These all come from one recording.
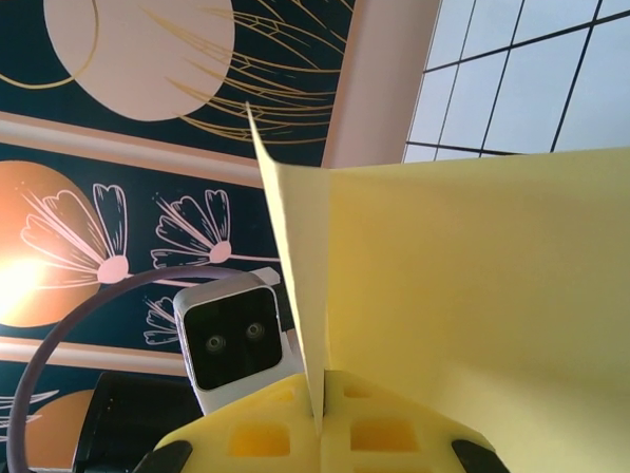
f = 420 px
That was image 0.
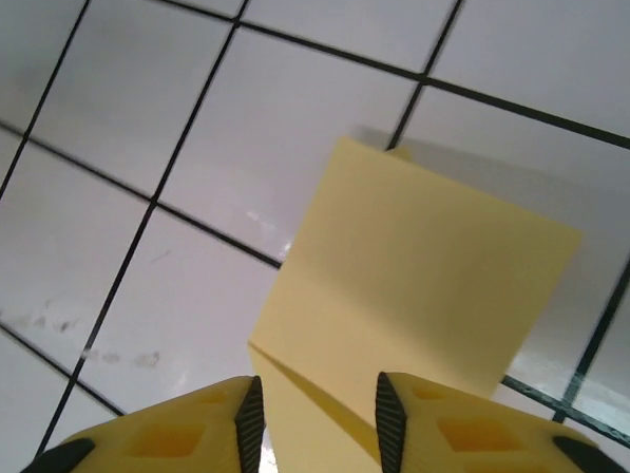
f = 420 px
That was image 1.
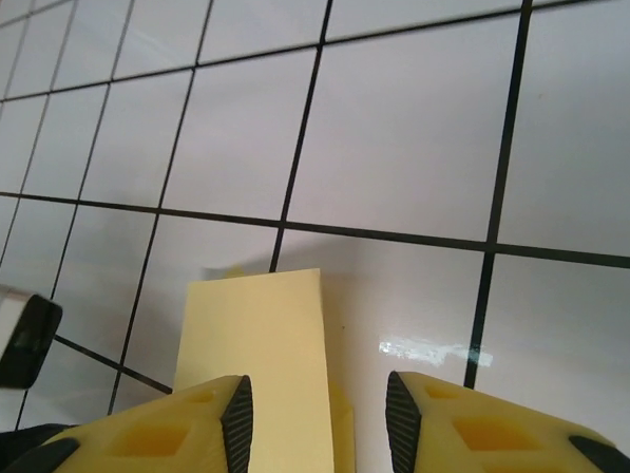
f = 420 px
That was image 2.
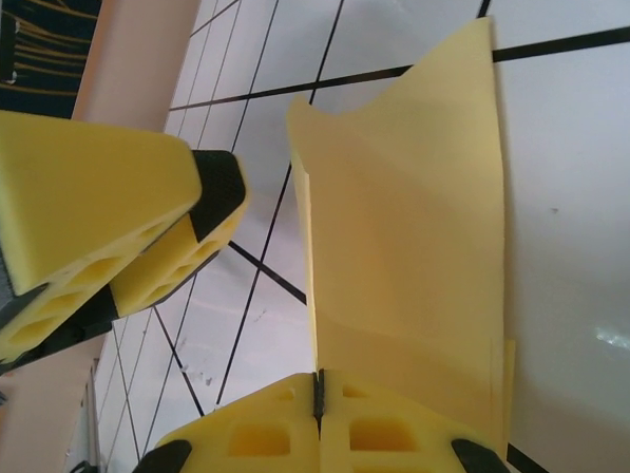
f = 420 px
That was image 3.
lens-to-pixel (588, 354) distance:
9cm
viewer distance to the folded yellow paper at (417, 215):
13cm
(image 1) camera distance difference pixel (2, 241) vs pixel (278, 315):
5cm
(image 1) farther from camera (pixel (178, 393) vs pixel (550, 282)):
Pixel (178, 393)
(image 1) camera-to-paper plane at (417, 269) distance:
16cm
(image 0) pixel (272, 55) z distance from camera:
61cm
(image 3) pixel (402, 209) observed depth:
14cm
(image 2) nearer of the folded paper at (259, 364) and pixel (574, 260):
Pixel (574, 260)
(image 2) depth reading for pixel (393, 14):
20cm
